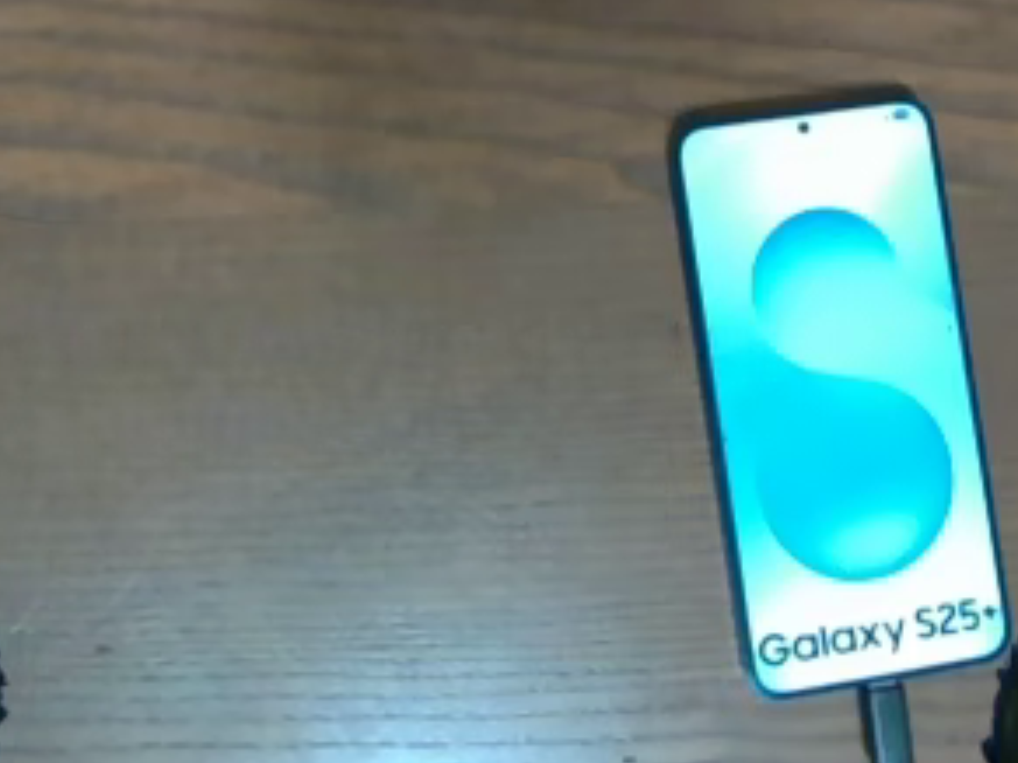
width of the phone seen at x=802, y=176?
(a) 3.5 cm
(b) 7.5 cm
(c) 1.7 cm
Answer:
(b) 7.5 cm
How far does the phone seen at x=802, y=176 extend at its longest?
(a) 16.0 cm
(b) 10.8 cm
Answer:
(a) 16.0 cm
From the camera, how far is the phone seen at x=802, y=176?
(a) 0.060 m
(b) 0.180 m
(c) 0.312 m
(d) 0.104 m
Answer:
(c) 0.312 m
